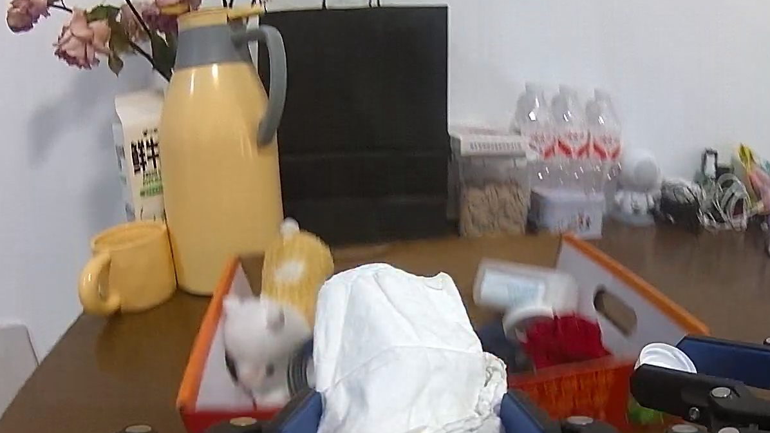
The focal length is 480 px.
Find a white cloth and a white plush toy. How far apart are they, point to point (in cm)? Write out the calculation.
White cloth: at (411, 428), depth: about 13.4 cm
White plush toy: at (268, 327), depth: about 30.1 cm
Difference across the image: about 9.4 cm
Depth difference = 30.1 - 13.4 = 16.7 cm
Straight-line distance = sqrt(difference across the image^2 + depth difference^2) = sqrt(9.4^2 + 16.7^2) = 19.2 cm
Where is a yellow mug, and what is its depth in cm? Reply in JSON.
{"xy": [128, 274], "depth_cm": 45.0}
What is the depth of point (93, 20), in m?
0.405
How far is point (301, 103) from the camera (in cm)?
58.8
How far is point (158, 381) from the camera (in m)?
0.354
